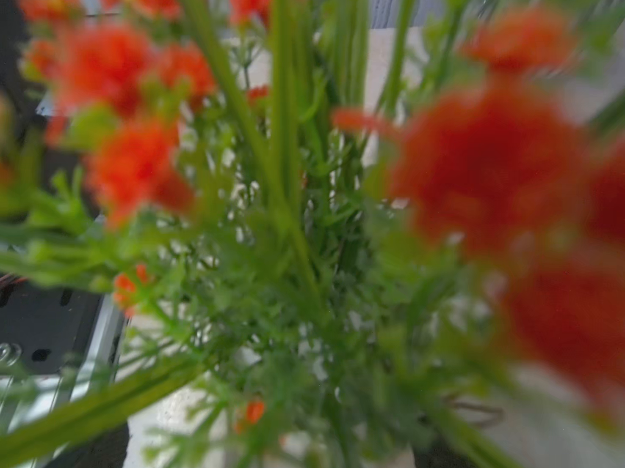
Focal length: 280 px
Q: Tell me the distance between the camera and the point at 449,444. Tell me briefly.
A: Somewhere near 0.080 m.
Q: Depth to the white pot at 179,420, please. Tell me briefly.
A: Looks like 0.135 m.
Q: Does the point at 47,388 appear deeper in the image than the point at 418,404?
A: Yes
